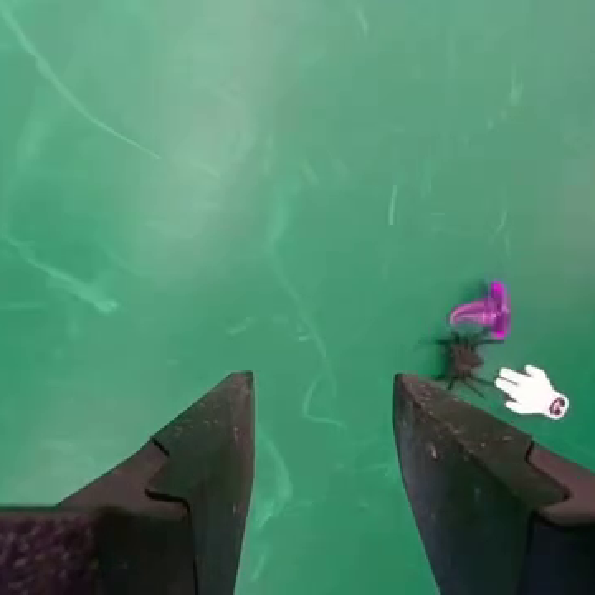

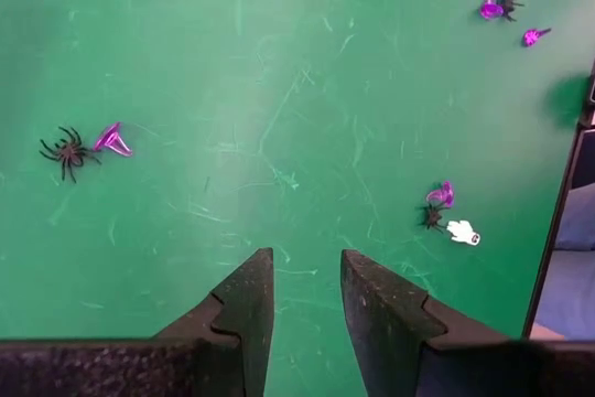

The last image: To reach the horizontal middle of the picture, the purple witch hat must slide right.
